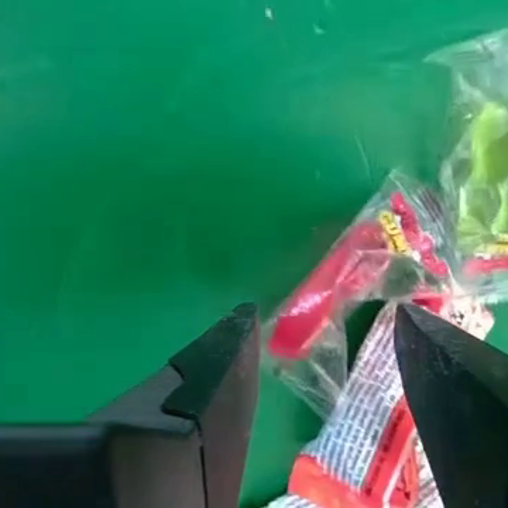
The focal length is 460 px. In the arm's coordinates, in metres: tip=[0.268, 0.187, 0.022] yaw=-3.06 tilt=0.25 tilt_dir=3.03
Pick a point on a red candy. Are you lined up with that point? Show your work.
Red candy: at (335, 298)
Spot straight below the gripper: (324, 302)
Offset right in the picture ≈ 0.003 m
Offset up in the picture ≈ 0.001 m
Picture right, in the arm's axes = (cos(yaw), sin(yaw)) = (cos(-3.06), sin(-3.06)) = (-0.997, -0.082)
Picture up, in the arm's axes = (-sin(yaw), cos(yaw)) = (0.082, -0.997)
Move = offset right · picture right + offset up · picture up = 0.003 · (-0.997, -0.082) + 0.001 · (0.082, -0.997) = (-0.003, -0.001) m
Goal = tip + move = (0.268, 0.187) + (-0.003, -0.001) = (0.265, 0.186) m
Distance to move = √((-0.003)² + (-0.001)²) = 0.003 m
Lined up (within 0.02 m)? 0.003 < 0.02, so yes
